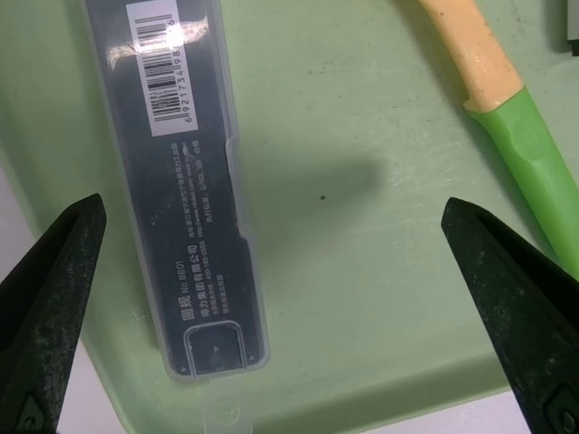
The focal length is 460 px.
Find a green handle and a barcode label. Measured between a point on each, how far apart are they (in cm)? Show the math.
Green handle: pixel (513, 124), depth ≈ 13.2 cm
Barcode label: pixel (157, 31), depth ≈ 11.7 cm
Gap in the image plane ≈ 10.4 cm
Depth gap = 13.2 − 11.7 = 1.5 cm
Straight-line distance = √(gap in the image plane² + depth gap²) = √(10.4² + 1.5²) = 10.5 cm
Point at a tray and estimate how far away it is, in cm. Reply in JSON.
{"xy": [363, 147], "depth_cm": 14.4}
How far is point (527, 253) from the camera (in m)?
0.095
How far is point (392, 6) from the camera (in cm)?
13.2
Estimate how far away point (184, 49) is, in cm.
11.9
